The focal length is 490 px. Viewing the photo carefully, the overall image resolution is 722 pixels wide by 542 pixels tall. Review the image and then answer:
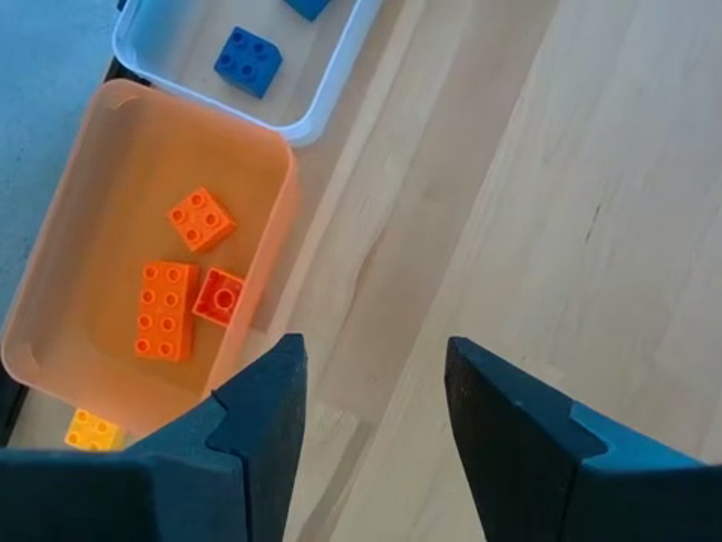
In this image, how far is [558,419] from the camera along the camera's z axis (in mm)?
70

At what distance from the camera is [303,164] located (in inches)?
13.18

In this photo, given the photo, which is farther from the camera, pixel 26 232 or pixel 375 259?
pixel 26 232

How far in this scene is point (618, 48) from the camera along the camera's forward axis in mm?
325

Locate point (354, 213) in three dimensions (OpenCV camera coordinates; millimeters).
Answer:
(-5, -39, 331)

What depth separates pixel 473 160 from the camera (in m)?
0.328

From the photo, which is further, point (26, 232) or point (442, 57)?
point (26, 232)

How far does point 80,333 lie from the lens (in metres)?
0.326

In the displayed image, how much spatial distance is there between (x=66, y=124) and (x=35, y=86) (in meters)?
0.136

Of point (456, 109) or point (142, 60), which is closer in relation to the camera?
point (142, 60)

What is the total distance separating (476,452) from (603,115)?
0.303m

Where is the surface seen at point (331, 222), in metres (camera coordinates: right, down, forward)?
(-0.021, -0.033, 0.332)

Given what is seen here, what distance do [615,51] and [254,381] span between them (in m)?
0.345

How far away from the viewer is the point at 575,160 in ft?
1.063

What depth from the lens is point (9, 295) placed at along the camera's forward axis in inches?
45.87

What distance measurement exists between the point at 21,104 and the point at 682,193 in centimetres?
143.7

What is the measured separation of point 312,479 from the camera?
325 millimetres

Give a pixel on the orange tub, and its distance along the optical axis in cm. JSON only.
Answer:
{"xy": [57, 286], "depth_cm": 30.2}
